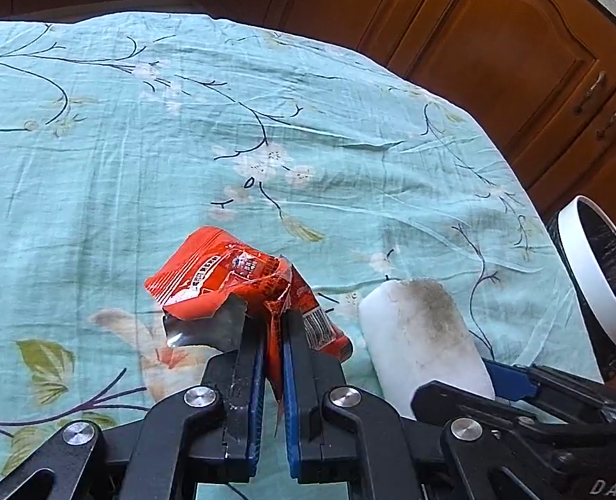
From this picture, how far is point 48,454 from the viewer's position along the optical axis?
55 mm

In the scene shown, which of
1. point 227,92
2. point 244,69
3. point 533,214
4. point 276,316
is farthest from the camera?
point 533,214

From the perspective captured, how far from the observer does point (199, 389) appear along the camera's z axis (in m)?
0.08

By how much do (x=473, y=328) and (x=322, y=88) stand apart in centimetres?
25.1

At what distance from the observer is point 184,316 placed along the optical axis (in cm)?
11.0

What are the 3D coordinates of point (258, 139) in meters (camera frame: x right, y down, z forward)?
(-0.034, -0.078, 0.271)

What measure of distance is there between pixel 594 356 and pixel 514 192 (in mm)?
193

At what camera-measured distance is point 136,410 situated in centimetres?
14.3

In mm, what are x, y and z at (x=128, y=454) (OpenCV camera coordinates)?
(-34, 42, 65)

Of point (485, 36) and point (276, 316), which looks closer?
point (276, 316)

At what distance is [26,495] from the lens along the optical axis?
4.6 centimetres

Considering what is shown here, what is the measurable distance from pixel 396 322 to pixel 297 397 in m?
0.12

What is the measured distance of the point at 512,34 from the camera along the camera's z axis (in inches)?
26.12

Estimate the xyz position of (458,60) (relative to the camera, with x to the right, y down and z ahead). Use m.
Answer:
(0.356, -0.424, 0.781)

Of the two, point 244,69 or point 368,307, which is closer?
point 368,307

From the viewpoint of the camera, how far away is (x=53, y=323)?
0.480 ft

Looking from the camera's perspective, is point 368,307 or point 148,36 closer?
point 368,307

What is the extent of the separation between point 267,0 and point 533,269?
3.785 feet

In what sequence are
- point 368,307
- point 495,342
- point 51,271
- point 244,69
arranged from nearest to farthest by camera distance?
1. point 51,271
2. point 368,307
3. point 495,342
4. point 244,69

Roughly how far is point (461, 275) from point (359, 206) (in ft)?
0.30

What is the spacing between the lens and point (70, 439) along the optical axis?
60 millimetres

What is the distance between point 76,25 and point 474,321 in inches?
16.20

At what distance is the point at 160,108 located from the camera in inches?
9.72
